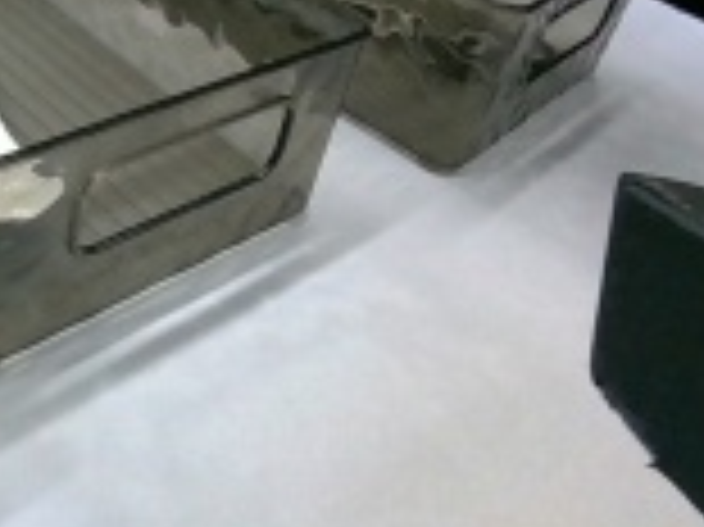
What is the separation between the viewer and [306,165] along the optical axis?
33.6cm

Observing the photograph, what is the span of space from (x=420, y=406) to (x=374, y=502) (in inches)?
1.59

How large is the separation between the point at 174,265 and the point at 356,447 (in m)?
0.078

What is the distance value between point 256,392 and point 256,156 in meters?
0.110

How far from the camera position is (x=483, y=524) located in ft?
0.933

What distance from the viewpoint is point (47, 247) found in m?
0.252

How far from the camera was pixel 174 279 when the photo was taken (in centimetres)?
31.6

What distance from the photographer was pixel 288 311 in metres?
0.323

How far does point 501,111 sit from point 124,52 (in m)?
0.154

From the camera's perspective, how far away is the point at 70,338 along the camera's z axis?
285mm

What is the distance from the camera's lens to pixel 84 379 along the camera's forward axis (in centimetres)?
27.6

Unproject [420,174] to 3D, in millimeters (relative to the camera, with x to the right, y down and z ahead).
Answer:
(25, -36, 402)

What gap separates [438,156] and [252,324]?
126 millimetres

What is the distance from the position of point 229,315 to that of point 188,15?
126 millimetres

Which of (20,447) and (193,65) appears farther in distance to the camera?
(193,65)

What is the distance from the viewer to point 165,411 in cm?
27.8

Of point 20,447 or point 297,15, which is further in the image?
point 297,15

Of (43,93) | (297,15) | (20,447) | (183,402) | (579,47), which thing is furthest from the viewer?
(579,47)

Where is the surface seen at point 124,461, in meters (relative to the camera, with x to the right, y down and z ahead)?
(-0.060, 0.052, 0.261)

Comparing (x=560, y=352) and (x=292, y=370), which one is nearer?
(x=292, y=370)

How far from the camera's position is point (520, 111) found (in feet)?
1.396

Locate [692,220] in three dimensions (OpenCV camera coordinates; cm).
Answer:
(2.8, -0.4, 9.0)

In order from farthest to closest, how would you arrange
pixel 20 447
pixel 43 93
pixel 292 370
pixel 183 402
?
pixel 43 93
pixel 292 370
pixel 183 402
pixel 20 447
